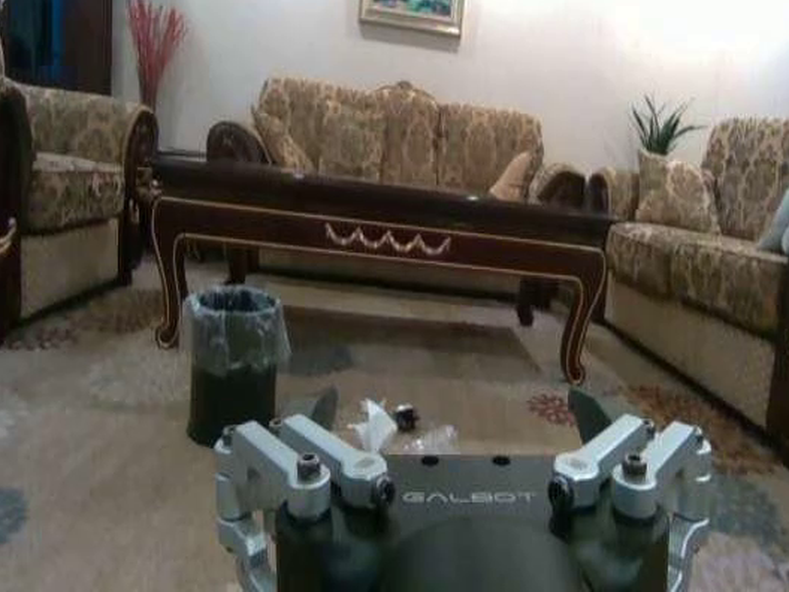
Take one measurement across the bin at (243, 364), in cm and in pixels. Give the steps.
Real size ≈ 22.3 cm
Endpoints: (191, 365), (285, 364)
Apparent size = √((285 − 191)² + (365 − 364)²) = 94 px
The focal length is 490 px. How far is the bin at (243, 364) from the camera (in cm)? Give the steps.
Distance from the camera = focal length × real size / apparent size = 490 × 22.3 / 94 = 116.2 cm
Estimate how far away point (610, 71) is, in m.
3.780
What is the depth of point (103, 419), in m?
1.238
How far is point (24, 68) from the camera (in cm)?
313.4
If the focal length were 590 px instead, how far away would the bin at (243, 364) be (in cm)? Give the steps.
Distance from the camera = focal length × real size / apparent size = 590 × 22.3 / 94 = 140.0 cm
